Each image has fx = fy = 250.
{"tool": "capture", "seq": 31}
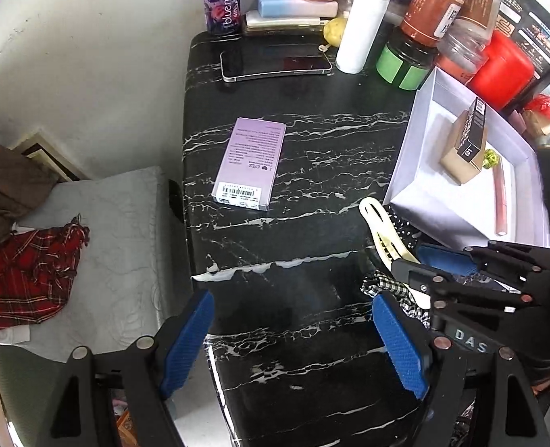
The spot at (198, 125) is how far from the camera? Around 24.6 centimeters.
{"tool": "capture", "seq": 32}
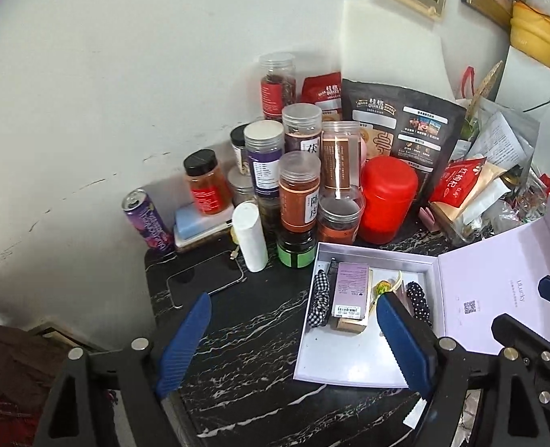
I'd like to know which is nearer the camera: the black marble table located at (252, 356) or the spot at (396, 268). The black marble table located at (252, 356).
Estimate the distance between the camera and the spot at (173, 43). Around 27.1 centimeters.
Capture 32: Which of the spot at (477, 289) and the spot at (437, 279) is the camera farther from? The spot at (437, 279).
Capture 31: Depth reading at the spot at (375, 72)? Around 28.9 centimeters.
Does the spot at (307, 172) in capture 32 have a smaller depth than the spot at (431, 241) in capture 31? No.
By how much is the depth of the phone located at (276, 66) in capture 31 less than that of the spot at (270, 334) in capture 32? 9.5 centimeters.
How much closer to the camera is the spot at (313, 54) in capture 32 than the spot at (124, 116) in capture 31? 8.3 centimeters.
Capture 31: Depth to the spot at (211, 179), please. Around 22.7 centimeters.
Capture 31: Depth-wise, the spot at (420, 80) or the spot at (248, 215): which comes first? The spot at (248, 215).
